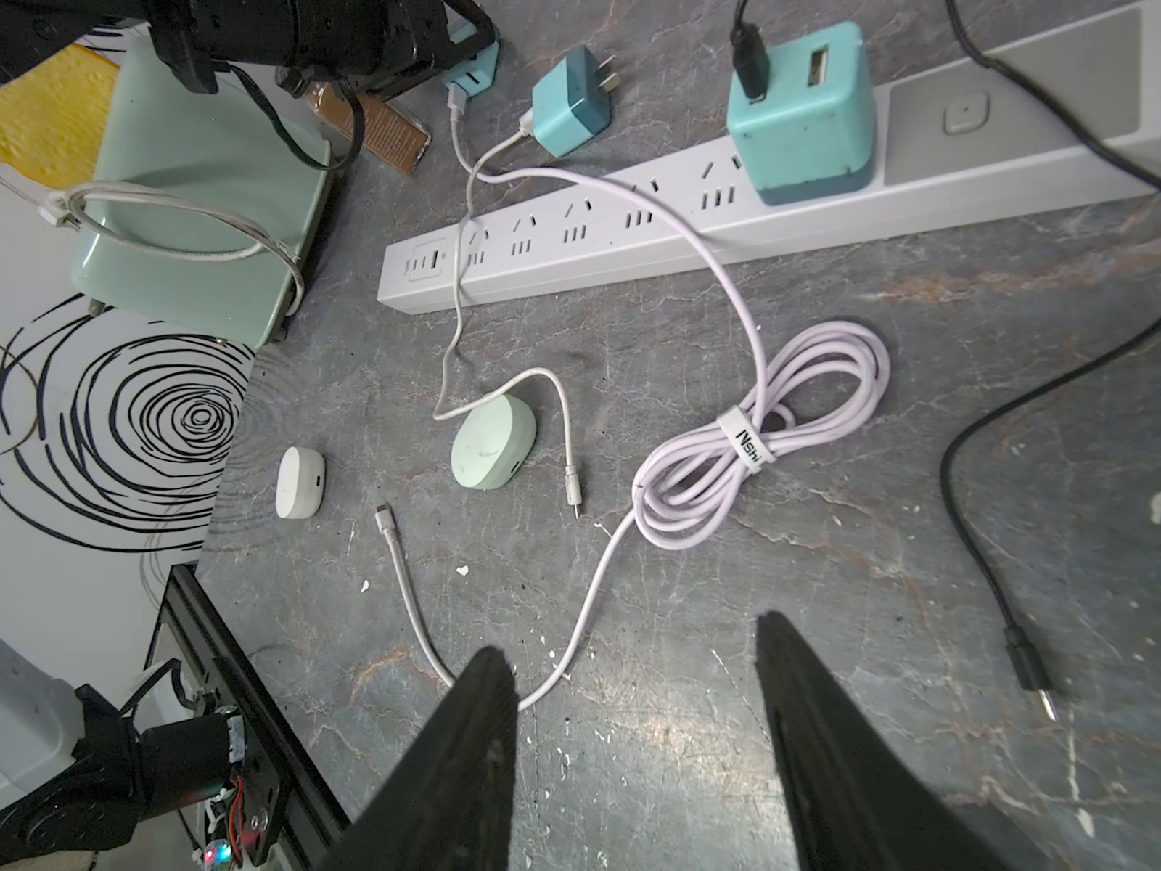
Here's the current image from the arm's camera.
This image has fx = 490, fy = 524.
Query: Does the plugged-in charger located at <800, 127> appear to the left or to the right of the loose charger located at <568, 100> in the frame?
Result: Right
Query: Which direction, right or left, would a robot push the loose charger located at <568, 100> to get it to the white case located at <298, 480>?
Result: Left
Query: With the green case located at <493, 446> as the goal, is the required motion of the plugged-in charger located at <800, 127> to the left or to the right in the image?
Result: Left
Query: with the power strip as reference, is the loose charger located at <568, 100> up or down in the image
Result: Up
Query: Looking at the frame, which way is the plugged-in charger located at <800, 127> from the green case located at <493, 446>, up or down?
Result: Up
